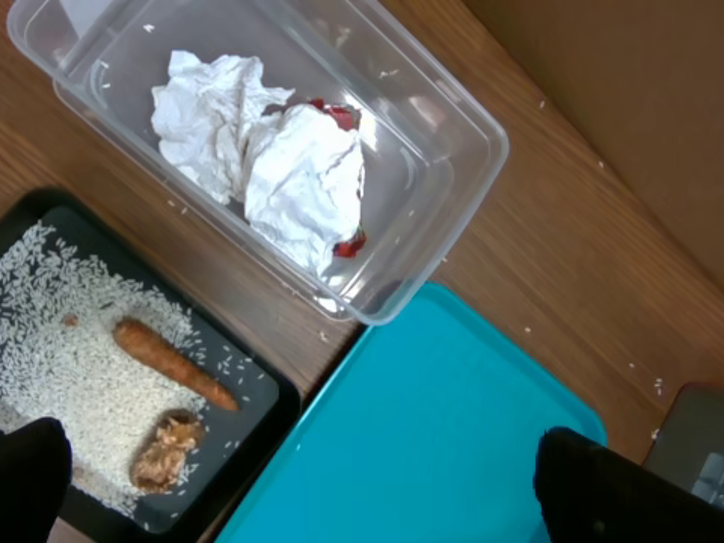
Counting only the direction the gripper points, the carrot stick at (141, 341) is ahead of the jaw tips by 0.250 metres.
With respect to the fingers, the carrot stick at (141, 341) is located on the left.
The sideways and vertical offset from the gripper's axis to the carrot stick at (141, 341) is 0.129 metres left and 0.145 metres down.
